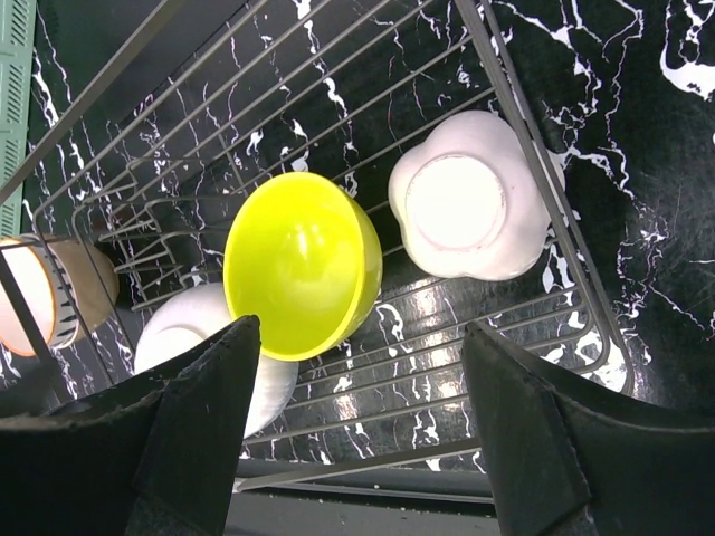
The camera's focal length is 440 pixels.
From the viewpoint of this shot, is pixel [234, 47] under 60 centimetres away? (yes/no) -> yes
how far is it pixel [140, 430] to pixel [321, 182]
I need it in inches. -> 7.6 inches
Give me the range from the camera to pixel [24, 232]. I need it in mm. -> 528 millimetres
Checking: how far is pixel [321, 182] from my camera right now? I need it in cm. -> 24.7 centimetres
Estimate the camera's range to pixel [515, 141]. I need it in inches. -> 8.8 inches
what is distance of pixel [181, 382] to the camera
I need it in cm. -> 9.0 centimetres
